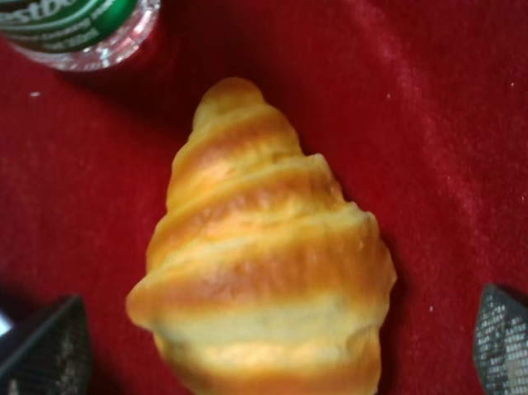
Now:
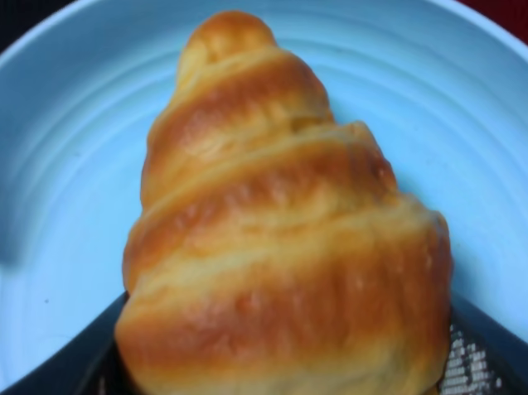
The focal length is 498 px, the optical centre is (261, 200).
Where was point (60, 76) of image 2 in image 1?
out of view
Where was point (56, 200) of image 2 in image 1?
out of view
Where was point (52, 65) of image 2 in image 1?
out of view
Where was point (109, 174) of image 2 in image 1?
out of view
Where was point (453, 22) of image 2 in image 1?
out of view
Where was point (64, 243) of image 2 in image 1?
out of view
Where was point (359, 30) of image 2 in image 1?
out of view
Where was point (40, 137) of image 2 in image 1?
out of view
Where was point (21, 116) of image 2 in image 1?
out of view
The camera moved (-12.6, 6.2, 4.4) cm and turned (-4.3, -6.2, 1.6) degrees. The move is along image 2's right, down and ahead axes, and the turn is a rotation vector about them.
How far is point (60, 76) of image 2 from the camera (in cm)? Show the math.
In image 1: out of view, so can't triangulate
Estimated depth ≈ 15.4 cm
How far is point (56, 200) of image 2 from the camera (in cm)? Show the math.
In image 1: out of view, so can't triangulate
Estimated depth ≈ 17.0 cm
